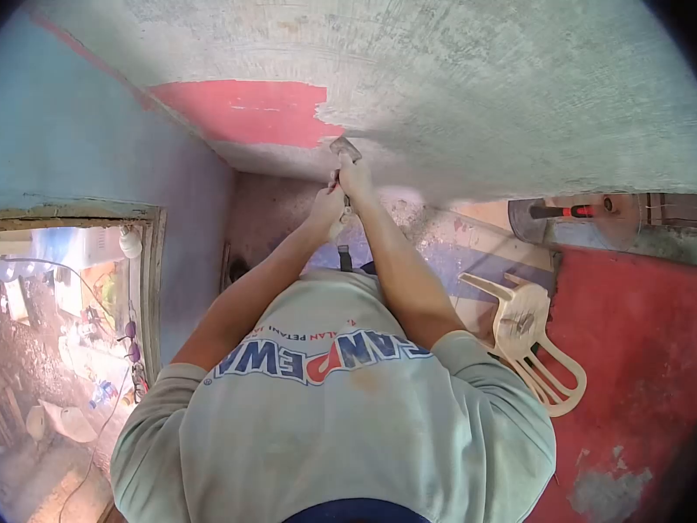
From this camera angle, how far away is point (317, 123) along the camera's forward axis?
1.858 ft

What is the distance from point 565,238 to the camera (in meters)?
1.31

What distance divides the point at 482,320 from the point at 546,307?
18.27 inches

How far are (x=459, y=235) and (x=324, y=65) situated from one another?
1327 millimetres

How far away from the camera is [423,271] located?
0.40 metres

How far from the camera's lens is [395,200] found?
1387 millimetres

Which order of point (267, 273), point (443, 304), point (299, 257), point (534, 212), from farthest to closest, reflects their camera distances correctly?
1. point (534, 212)
2. point (299, 257)
3. point (267, 273)
4. point (443, 304)

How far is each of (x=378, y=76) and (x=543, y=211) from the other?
1527 millimetres

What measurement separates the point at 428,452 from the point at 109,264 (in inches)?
45.28

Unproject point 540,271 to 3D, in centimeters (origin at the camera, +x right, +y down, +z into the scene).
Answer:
(144.1, 5.9, 162.8)

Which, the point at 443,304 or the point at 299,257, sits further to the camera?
the point at 299,257

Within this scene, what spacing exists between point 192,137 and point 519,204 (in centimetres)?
172.3

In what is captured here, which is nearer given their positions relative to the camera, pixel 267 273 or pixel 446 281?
pixel 267 273

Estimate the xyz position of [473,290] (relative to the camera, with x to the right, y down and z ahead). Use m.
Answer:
(0.780, 0.176, 1.537)

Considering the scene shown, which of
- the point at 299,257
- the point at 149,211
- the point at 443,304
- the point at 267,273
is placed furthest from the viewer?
the point at 149,211

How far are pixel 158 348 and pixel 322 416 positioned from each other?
0.77m

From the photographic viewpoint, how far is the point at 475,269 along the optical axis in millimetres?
1512

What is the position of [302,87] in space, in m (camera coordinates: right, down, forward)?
(-0.078, -0.311, 0.399)

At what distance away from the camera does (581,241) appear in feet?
4.05

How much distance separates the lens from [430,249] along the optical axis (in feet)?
4.72

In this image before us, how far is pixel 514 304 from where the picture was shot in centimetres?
108.0

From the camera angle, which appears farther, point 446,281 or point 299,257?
point 446,281

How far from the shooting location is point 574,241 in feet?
4.22
